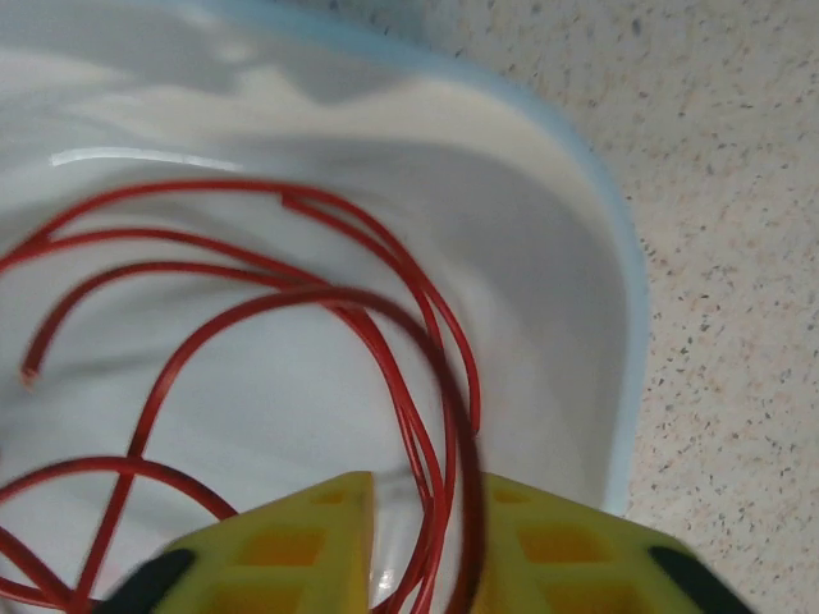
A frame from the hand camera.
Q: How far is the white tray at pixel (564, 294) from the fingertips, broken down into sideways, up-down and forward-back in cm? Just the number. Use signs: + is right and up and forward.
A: +3.4, +2.5, +3.7
